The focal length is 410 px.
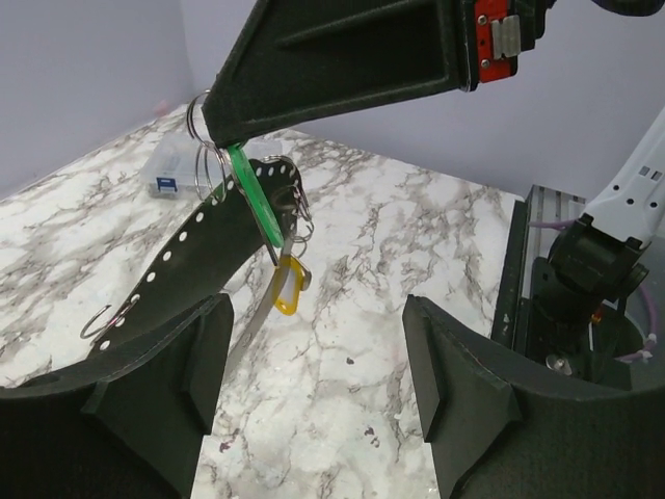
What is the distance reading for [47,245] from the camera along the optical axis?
1.753 feet

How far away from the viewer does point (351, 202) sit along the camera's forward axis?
667mm

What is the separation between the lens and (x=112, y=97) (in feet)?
2.39

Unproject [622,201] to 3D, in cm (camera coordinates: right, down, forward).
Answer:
(28.5, -5.3, 40.0)

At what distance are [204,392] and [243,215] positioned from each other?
0.07 meters

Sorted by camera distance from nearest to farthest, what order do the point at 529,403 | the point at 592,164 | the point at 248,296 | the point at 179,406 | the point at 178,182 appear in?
the point at 529,403
the point at 179,406
the point at 248,296
the point at 178,182
the point at 592,164

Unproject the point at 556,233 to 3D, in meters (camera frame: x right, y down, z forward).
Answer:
(0.355, -0.034, 0.652)

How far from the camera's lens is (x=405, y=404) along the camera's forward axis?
414 millimetres

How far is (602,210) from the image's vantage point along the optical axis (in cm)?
41.3

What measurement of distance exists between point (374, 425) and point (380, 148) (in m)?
0.56

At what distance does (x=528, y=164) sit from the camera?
0.72 m

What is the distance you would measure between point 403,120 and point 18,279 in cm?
64.4

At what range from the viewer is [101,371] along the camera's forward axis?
0.258ft

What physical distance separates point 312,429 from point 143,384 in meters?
0.33

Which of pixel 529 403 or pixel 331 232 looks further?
pixel 331 232

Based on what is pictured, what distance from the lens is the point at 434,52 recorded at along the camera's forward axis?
11.2 cm

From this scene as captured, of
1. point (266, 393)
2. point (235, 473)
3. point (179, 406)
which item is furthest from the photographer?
point (266, 393)

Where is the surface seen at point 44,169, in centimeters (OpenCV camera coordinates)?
(-47.3, -13.7, 65.3)

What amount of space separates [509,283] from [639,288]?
192 mm

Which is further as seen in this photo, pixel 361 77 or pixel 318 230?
pixel 318 230

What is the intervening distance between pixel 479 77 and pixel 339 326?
39.6 centimetres

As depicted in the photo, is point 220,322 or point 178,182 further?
point 178,182

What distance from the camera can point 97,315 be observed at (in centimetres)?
46.0
